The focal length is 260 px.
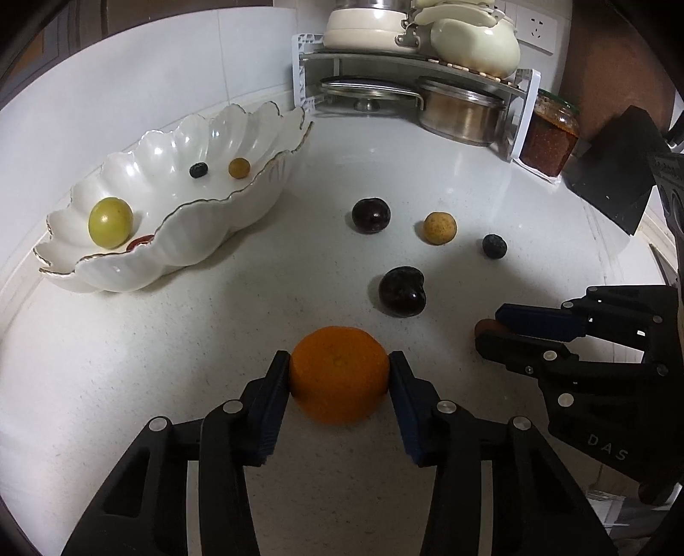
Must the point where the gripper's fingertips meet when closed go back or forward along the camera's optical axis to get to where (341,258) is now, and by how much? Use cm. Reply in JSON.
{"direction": "forward", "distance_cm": 5.2}

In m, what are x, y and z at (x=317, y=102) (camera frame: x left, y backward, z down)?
(0.043, -0.437, -0.383)

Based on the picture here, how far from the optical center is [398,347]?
142mm

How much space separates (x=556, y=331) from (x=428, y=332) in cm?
7.9

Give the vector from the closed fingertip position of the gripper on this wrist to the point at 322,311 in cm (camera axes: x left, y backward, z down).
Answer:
(1.0, -2.6, -2.2)

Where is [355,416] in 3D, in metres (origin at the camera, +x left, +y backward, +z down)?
(-0.007, -0.099, 0.052)

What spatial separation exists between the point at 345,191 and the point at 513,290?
17.1 cm

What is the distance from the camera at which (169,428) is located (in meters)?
0.062

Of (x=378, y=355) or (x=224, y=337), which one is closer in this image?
(x=378, y=355)

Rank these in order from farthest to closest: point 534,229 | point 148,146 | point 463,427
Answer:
point 148,146, point 534,229, point 463,427

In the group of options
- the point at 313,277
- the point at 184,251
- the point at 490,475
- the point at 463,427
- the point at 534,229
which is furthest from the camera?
the point at 534,229

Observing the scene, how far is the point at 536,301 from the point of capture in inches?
6.30

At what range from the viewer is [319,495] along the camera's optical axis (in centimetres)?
9.4

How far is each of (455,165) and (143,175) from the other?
400 mm

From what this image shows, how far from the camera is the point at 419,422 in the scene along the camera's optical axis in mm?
71

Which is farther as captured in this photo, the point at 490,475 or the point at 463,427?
the point at 490,475

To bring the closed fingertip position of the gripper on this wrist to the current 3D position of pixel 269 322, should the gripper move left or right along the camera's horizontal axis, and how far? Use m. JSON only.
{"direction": "left", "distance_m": 0.041}

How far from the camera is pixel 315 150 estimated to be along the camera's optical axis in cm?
30.0

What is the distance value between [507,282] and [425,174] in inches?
6.28

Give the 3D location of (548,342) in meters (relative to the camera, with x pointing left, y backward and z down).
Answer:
(-0.099, -0.094, 0.025)

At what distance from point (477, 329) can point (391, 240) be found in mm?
93

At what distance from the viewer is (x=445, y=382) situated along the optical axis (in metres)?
0.128

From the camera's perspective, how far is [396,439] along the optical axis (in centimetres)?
11.1

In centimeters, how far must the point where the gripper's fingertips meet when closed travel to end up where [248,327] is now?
5.8

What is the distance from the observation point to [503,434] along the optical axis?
0.204 ft

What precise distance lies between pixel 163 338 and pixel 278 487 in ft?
0.377
